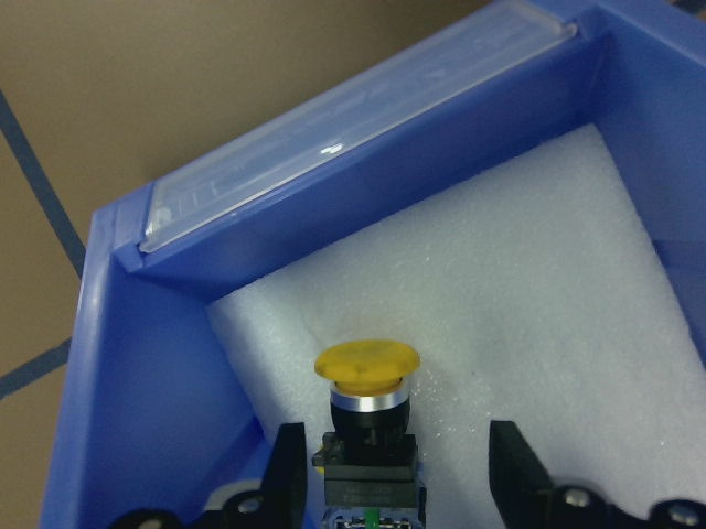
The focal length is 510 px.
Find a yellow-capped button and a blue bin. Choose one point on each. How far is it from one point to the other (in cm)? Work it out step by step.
Yellow-capped button: at (366, 368), depth: about 18.1 cm
Blue bin: at (160, 427), depth: about 17.0 cm
Difference in the image plane: about 7.1 cm
Depth difference = 18.1 - 17.0 = 1.1 cm
Distance = sqrt(difference in the image plane^2 + depth difference^2) = sqrt(7.1^2 + 1.1^2) = 7.2 cm
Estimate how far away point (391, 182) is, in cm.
18.5
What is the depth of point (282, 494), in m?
0.116
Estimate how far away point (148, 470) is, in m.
0.156
